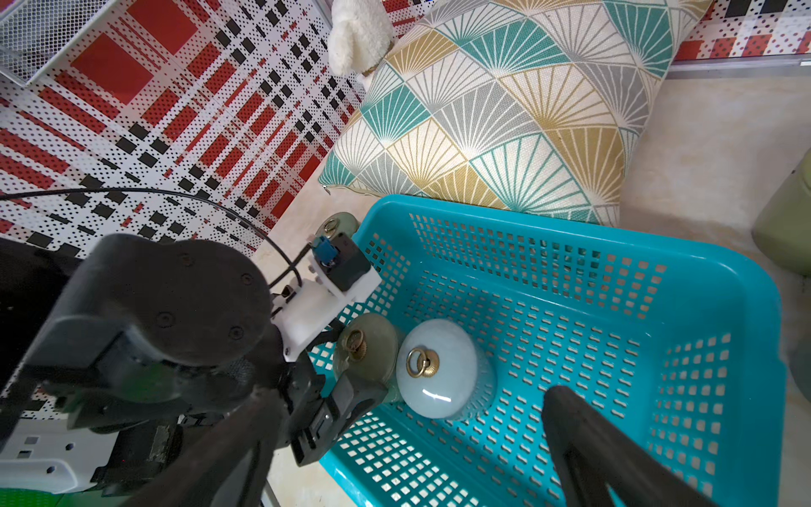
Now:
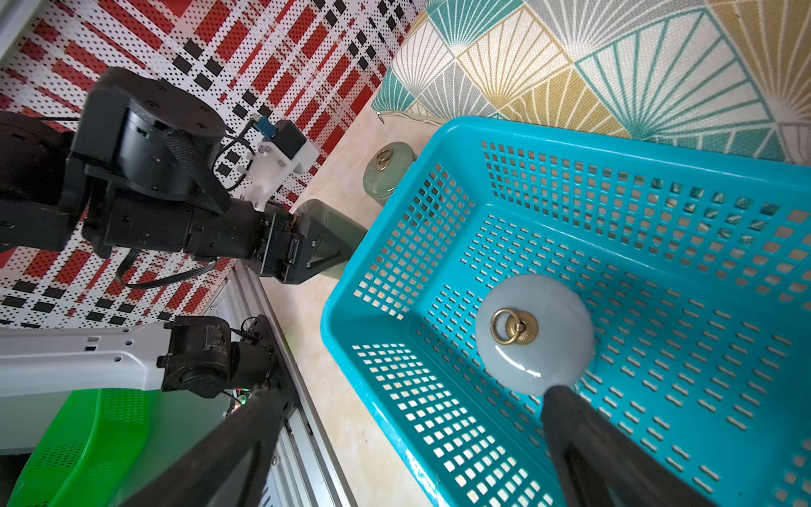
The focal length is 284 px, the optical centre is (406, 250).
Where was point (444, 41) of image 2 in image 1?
[376, 135]
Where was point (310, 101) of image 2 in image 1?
[259, 171]
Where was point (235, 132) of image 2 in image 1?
[179, 204]
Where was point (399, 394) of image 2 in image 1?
[357, 451]
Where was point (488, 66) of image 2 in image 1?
[410, 157]
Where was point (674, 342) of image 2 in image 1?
[568, 363]
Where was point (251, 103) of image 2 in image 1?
[198, 176]
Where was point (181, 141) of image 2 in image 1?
moved
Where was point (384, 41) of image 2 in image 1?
[328, 118]
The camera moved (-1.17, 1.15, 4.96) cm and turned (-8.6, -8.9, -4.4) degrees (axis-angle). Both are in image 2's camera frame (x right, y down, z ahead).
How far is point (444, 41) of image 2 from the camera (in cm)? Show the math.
Match in image 1: (376, 135)
Lens distortion: small, but non-square pixels can throw off triangulation
Depth ≈ 30.7 cm
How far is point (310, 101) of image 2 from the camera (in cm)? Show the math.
Match in image 1: (259, 171)
Lens distortion: small, but non-square pixels can throw off triangulation
Depth ≈ 63.2 cm
